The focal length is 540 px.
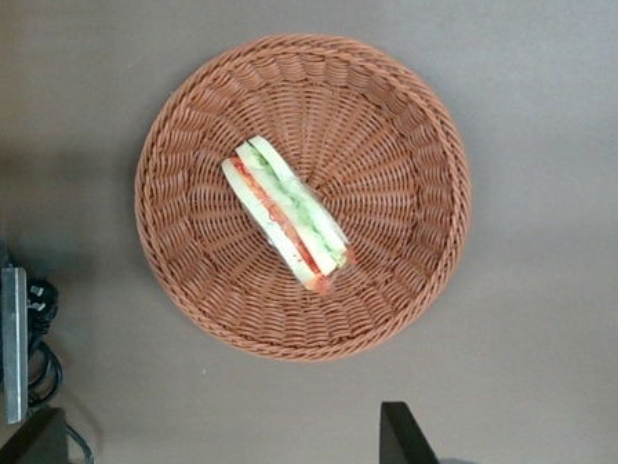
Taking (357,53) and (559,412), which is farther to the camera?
(559,412)

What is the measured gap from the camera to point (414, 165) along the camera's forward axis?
1.650 feet

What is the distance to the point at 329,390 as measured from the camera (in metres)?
0.581

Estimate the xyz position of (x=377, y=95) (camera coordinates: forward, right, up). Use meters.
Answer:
(0.474, 0.060, 0.121)

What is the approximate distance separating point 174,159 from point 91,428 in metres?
0.327

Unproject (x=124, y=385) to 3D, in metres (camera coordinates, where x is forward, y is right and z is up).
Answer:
(0.575, -0.199, -0.166)

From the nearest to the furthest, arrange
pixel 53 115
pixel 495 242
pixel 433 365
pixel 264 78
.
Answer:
pixel 264 78, pixel 53 115, pixel 495 242, pixel 433 365

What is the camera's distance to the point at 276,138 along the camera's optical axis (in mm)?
491

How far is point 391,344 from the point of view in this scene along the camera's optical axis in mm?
567

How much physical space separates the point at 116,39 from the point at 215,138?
0.414 feet

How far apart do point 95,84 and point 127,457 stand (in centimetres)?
40.5

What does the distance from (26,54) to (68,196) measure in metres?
0.134

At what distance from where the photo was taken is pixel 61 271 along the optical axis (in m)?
0.538

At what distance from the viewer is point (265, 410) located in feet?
1.923

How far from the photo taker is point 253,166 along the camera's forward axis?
0.459 m

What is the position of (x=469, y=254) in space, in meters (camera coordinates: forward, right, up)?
(0.542, 0.162, -0.023)

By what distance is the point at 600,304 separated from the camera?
0.561 metres

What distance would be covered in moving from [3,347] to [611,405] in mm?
624

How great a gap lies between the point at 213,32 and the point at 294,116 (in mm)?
105

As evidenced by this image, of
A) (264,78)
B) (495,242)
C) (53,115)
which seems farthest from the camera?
(495,242)

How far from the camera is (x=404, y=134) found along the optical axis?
1.614ft

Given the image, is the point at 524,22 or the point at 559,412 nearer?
the point at 524,22

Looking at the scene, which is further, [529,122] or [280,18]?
[529,122]
